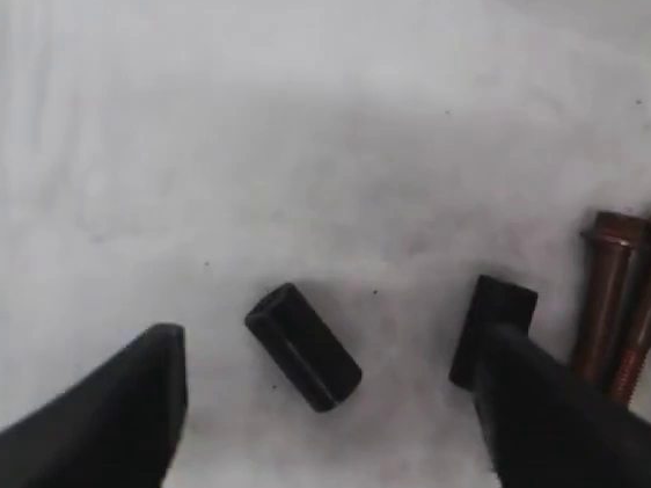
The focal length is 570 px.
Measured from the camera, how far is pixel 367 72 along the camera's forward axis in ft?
0.571

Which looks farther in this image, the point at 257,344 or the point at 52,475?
the point at 257,344

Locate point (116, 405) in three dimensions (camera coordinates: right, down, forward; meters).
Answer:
(-0.034, 0.026, 0.094)

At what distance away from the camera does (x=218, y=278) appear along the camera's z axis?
0.561ft

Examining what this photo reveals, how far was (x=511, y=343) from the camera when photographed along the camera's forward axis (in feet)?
0.364

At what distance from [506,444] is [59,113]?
14.4 centimetres

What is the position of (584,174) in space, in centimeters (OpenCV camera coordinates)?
(8.3, -2.2, 18.4)

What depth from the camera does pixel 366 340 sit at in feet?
0.582

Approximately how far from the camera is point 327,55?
17.2cm

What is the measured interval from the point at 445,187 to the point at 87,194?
0.107m

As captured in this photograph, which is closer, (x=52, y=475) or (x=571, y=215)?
(x=52, y=475)

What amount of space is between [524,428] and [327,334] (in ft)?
0.226

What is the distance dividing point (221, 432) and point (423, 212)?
0.090 metres

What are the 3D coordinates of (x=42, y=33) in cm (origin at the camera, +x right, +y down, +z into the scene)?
(-8.1, -6.0, 16.2)

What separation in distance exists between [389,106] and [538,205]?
0.187 ft

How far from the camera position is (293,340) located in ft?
0.523

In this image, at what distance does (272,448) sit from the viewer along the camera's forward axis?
0.574 ft

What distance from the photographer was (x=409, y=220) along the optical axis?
0.582 feet

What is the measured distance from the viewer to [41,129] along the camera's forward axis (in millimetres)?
163

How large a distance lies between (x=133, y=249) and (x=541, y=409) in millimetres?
118

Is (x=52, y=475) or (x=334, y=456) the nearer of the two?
(x=52, y=475)
